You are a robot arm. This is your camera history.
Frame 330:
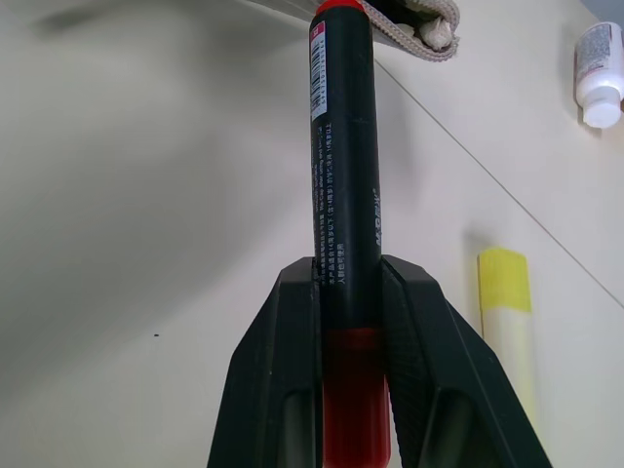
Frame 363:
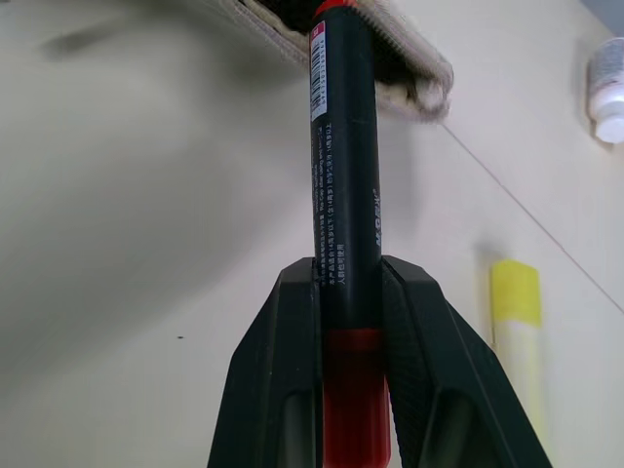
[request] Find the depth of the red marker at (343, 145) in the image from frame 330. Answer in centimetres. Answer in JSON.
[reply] {"answer_cm": 9.1}
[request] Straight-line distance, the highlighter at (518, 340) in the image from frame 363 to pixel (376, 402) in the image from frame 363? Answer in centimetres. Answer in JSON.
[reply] {"answer_cm": 16.7}
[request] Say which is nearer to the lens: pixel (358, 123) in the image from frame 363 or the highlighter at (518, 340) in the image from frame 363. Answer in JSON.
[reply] {"answer": "pixel (358, 123) in the image from frame 363"}
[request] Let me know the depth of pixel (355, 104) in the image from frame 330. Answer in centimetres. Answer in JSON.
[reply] {"answer_cm": 9.4}
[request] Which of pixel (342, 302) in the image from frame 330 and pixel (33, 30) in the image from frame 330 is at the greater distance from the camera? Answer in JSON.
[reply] {"answer": "pixel (33, 30) in the image from frame 330"}
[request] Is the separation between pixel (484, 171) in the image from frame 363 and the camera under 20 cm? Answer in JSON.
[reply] {"answer": false}
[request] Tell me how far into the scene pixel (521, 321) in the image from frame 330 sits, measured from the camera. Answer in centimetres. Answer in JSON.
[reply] {"answer_cm": 21.5}
